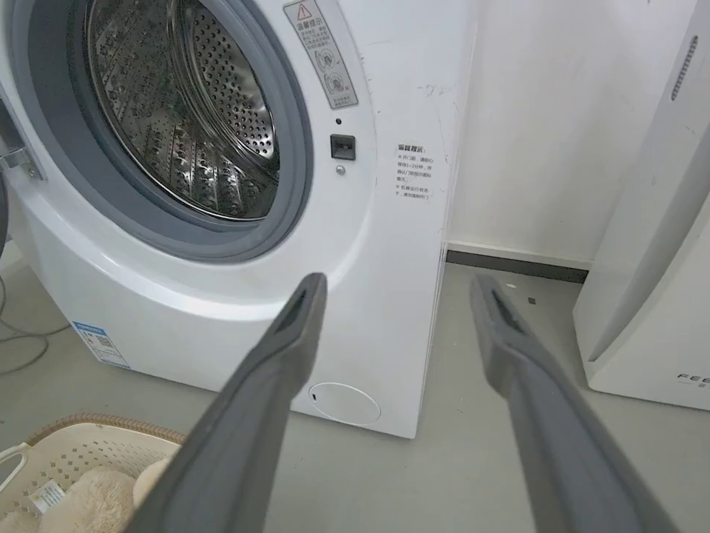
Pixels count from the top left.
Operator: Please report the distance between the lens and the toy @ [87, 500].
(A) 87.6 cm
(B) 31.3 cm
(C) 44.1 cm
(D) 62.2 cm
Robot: (C)
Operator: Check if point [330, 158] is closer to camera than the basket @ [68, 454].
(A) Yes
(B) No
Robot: (A)
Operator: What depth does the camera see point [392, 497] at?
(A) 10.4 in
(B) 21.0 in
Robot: (B)
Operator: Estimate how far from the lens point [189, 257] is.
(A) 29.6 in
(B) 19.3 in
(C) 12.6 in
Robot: (B)
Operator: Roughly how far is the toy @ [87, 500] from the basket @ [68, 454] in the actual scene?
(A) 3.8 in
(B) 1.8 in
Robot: (A)
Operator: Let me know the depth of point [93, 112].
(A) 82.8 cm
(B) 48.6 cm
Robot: (B)
